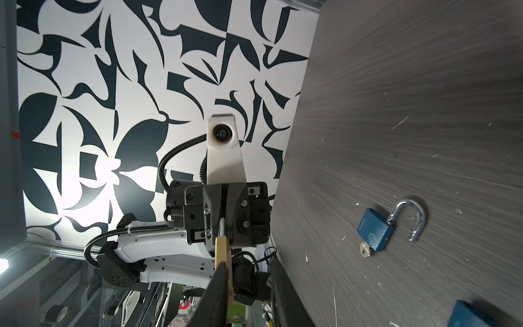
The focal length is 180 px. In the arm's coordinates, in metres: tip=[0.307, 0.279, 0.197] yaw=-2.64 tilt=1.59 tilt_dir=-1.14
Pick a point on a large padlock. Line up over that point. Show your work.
Large padlock: at (376, 226)
Going straight down, the gripper lands at: (247, 270)
Offset right in the image ≈ -0.021 m (as if seen from straight overhead; perspective puts the point's pixel right of the landing spot)
Offset up in the image ≈ 0.107 m
Image right, in the arm's axes = (cos(yaw), sin(yaw)) = (cos(-2.64), sin(-2.64)) = (-0.877, -0.481)
Image up, in the arm's axes = (-sin(yaw), cos(yaw)) = (0.481, -0.877)
Move = offset right × image right + offset up × image up = -0.021 × (-0.877, -0.481) + 0.107 × (0.481, -0.877) = (0.070, -0.084) m
Goal = tip + move = (0.307, 0.279) + (0.070, -0.084) = (0.377, 0.195) m
Length of the move = √(0.070² + (-0.084)²) = 0.109 m
Already lined up (within 0.02 m)? 0.109 ≥ 0.02, so no
